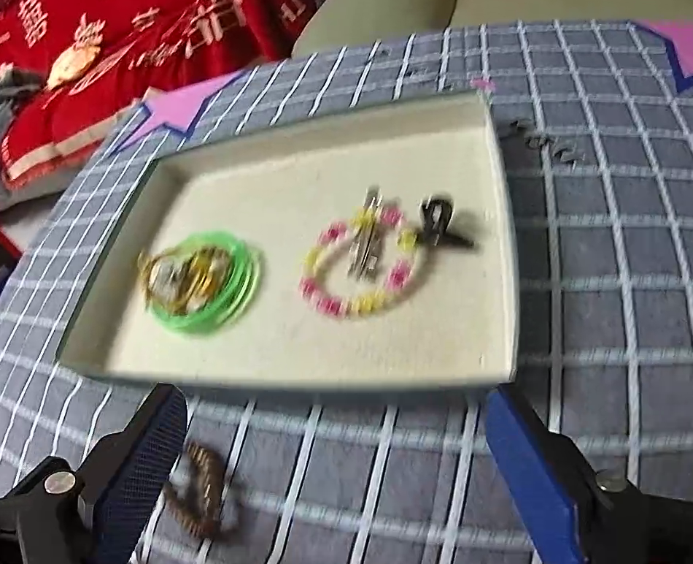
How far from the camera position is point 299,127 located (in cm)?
33.2

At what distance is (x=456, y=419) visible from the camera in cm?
19.9

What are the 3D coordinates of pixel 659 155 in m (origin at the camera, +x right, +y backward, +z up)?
(0.214, -0.243, 0.084)

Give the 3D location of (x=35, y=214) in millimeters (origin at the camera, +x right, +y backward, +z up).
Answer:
(-1452, -1720, 310)

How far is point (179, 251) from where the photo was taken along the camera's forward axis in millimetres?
310

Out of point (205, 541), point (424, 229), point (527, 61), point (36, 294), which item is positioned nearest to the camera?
point (205, 541)

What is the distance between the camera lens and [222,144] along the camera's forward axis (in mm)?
356

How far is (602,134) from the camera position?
26.9 centimetres

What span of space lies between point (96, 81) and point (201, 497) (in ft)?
4.366

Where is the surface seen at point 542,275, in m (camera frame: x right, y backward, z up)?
(0.105, -0.226, 0.003)

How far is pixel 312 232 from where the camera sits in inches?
11.68

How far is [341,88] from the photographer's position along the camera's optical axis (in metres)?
0.401

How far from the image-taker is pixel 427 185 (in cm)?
28.9

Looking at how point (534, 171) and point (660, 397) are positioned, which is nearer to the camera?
point (660, 397)

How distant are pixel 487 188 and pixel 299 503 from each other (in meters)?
0.214

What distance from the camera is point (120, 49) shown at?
1.292 metres

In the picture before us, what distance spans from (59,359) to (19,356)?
138 millimetres

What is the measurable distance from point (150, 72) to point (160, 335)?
978 millimetres

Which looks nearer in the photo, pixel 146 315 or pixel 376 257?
pixel 376 257

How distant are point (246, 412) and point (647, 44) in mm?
459

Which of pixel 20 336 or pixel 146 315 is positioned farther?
pixel 20 336

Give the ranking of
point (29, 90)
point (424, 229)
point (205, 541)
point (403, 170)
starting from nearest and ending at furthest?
point (205, 541) → point (424, 229) → point (403, 170) → point (29, 90)

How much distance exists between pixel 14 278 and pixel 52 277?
90 mm
